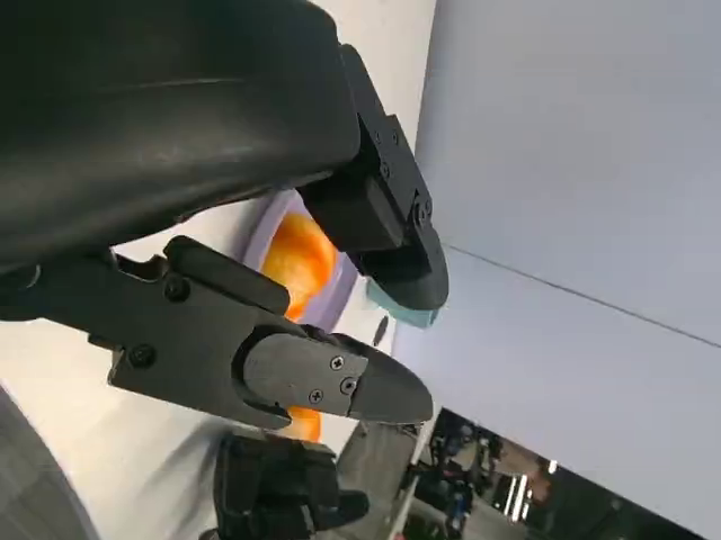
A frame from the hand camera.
1. Is point (407,501) more in the foreground than the bread at (299,258)?
[A] Yes [B] No
[B]
2. what is distance of point (681,350) to the camera
[A] 55 cm [B] 13 cm [C] 27 cm
[A]
3. Any idea how far the bread at (299,258) is from point (45,401)?
[A] 27 cm [B] 17 cm
[B]
